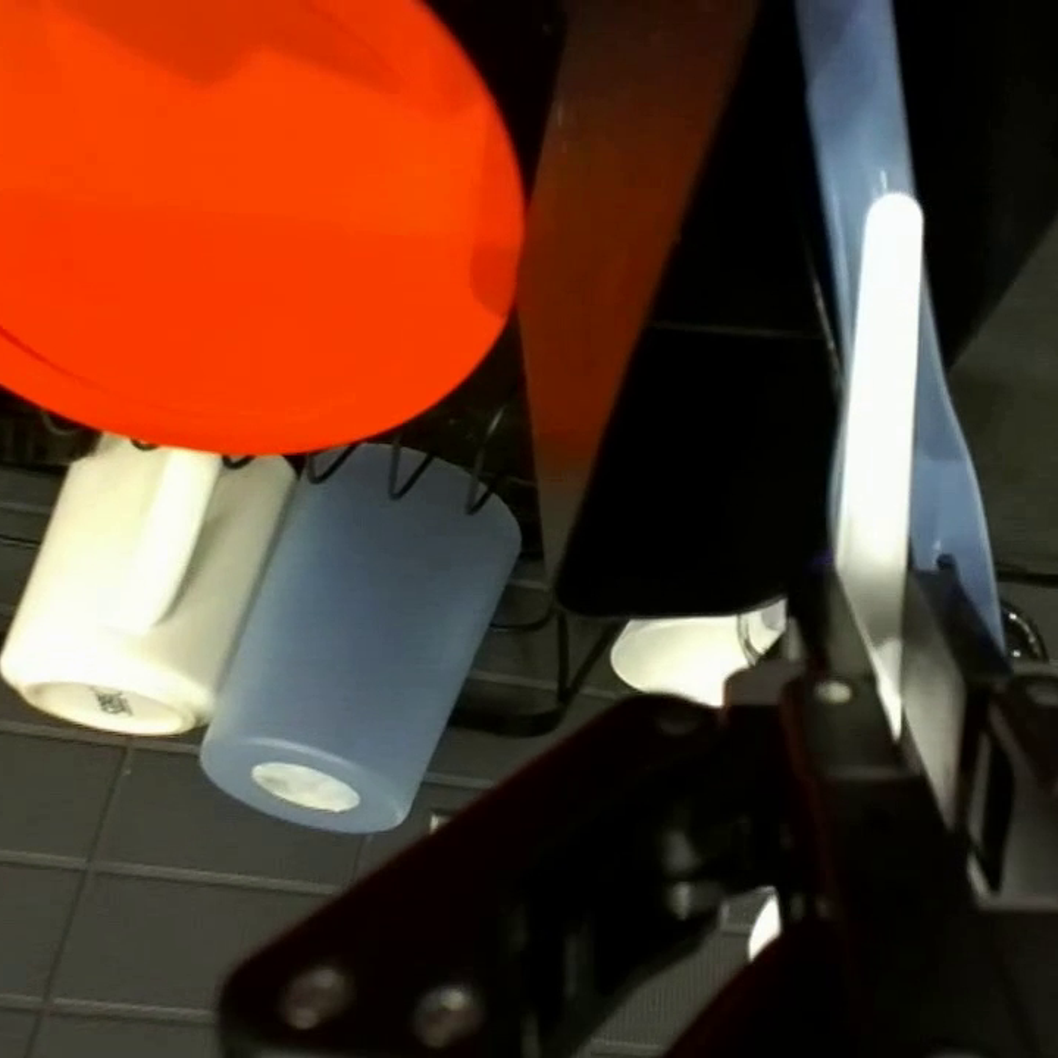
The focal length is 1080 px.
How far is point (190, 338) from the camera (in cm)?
29.0
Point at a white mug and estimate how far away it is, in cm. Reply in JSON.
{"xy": [135, 589], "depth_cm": 34.3}
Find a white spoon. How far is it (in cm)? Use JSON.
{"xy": [882, 382], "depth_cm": 14.5}
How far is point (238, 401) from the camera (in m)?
0.307
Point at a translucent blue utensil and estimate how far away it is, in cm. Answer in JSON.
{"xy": [855, 105], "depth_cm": 14.6}
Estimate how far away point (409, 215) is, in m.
0.274
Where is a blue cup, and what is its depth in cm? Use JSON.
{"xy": [360, 634], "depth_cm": 35.9}
